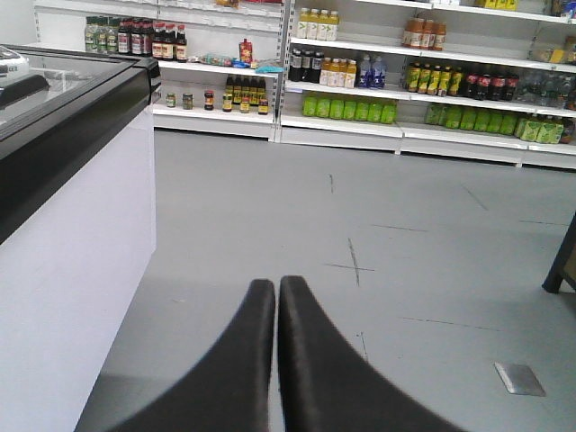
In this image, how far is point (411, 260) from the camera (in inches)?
76.04

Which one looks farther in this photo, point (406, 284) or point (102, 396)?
point (406, 284)

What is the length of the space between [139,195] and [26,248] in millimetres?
493

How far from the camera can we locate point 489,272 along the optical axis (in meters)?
1.916

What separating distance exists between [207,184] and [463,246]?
52.94 inches

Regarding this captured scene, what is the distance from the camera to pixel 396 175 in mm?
2849

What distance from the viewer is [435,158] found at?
10.632ft

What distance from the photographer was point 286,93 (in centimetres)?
350.9

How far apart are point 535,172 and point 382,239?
180.9 cm

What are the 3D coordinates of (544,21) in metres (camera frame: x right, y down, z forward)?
(1.930, -1.272, 3.234)

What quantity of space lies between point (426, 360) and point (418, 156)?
83.13 inches

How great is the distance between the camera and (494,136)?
335.2cm

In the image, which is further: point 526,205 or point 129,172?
point 526,205

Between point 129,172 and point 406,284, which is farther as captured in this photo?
point 406,284

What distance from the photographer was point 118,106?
0.778 m

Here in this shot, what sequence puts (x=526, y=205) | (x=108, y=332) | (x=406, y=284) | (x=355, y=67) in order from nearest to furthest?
(x=108, y=332), (x=406, y=284), (x=526, y=205), (x=355, y=67)

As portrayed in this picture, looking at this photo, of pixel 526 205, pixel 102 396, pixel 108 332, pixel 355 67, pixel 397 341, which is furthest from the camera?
pixel 355 67

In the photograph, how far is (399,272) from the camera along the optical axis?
1.838 m

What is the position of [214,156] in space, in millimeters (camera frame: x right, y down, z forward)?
(-400, -262, 2850)

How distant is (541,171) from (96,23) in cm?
331.2

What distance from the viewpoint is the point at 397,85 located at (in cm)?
345.9

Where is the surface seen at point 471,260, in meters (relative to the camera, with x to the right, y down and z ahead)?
(0.863, 0.283, 1.990)

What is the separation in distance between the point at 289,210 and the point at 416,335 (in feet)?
3.104
